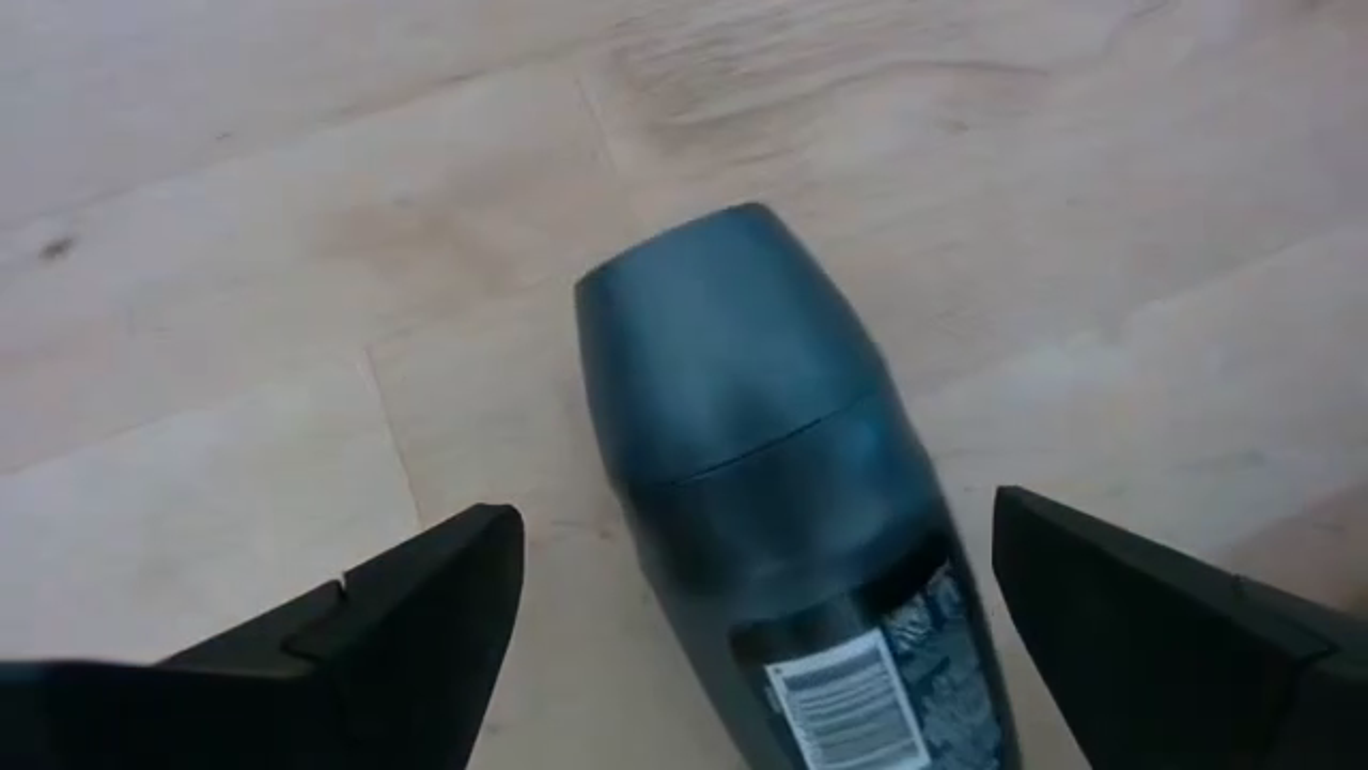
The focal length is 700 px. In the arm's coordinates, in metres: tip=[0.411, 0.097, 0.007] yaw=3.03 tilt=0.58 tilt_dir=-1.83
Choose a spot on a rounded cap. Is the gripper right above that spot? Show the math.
Rounded cap: at (727, 343)
Where the gripper would land: (753, 514)
Offset right in the picture ≈ -0.008 m
Offset up in the picture ≈ 0.018 m
Picture right, in the arm's axes = (cos(yaw), sin(yaw)) = (cos(3.03), sin(3.03)) = (-0.994, 0.111)
Picture up, in the arm's axes = (-sin(yaw), cos(yaw)) = (-0.111, -0.994)
Move = offset right × picture right + offset up × picture up = -0.008 × (-0.994, 0.111) + 0.018 × (-0.111, -0.994) = (0.006, -0.019) m
Goal = tip + move = (0.411, 0.097) + (0.006, -0.019) = (0.417, 0.078) m
Length of the move = √(0.006² + (-0.019)²) = 0.01992 m
Lined up (within 0.02 m)? 0.01992 < 0.02, so yes
